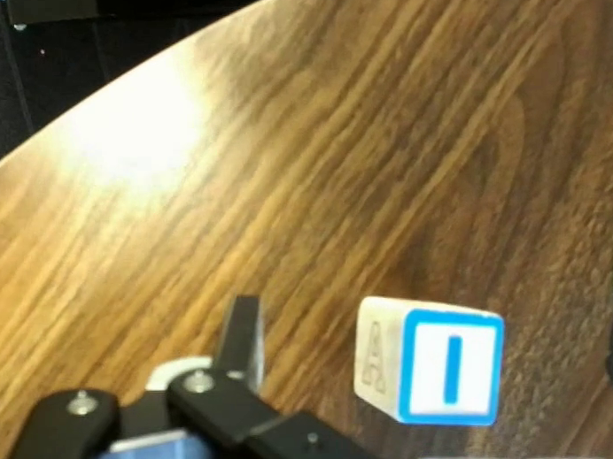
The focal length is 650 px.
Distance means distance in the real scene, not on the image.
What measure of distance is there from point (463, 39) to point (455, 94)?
1.7 cm

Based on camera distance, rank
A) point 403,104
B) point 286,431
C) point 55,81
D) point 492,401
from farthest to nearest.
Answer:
point 55,81, point 403,104, point 492,401, point 286,431

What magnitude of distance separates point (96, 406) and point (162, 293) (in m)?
0.07

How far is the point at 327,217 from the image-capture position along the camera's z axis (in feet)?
0.62

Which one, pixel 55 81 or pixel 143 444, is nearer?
pixel 143 444

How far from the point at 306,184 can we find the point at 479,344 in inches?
2.57

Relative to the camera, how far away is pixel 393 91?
19.4 cm

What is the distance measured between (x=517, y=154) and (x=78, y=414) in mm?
155

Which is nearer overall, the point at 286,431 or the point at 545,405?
the point at 286,431

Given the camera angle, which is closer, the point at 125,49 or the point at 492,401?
the point at 492,401

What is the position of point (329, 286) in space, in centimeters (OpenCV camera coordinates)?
(0.7, 1.7, 18.9)

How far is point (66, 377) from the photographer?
170mm

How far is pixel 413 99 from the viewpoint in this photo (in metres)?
0.20

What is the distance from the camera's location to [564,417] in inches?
8.31

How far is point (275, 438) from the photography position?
91 millimetres

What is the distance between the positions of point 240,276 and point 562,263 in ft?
0.35

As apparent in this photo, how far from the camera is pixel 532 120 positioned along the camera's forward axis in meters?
0.21

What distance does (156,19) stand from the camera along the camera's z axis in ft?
3.86

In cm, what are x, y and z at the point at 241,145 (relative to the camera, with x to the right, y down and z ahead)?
(-1.8, -2.3, 18.2)

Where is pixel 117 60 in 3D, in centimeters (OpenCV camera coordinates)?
(-33.6, -30.0, 117.0)

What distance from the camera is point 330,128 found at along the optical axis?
0.620ft

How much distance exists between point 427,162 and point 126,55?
108.0 cm

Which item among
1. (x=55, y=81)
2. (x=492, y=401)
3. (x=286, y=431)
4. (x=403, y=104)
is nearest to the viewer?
(x=286, y=431)
